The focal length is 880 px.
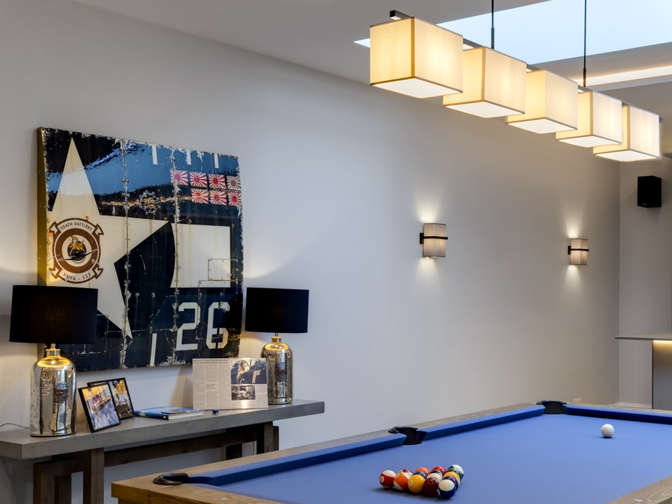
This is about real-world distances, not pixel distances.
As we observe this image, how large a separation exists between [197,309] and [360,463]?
7.26 ft

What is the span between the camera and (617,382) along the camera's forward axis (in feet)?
27.4

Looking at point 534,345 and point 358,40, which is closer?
point 358,40

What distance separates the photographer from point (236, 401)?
15.3ft

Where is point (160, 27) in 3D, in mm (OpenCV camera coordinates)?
(-889, -1159, 4847)

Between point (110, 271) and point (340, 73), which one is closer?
point (110, 271)

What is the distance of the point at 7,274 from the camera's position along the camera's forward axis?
13.9 ft

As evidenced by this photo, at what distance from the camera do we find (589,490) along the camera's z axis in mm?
2367

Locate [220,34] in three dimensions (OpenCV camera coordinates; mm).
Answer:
(-593, -1154, 4919)

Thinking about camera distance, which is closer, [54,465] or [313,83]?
[54,465]

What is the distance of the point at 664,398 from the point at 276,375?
279cm

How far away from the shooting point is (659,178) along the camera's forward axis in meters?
8.16

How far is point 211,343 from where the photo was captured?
4.93m

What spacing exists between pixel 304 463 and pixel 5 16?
2.62 metres

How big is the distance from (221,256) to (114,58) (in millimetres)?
1129

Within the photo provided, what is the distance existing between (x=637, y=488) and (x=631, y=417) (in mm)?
1426

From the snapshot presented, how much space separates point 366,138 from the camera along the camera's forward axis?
19.3 ft

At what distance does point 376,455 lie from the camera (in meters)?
2.98

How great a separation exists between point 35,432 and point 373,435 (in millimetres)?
1627

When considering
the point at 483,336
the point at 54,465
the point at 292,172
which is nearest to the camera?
the point at 54,465

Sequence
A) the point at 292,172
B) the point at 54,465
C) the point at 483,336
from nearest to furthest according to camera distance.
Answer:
the point at 54,465 → the point at 292,172 → the point at 483,336

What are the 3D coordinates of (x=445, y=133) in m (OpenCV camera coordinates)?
(0.81, -0.87, 6.48)

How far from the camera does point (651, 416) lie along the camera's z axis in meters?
3.66
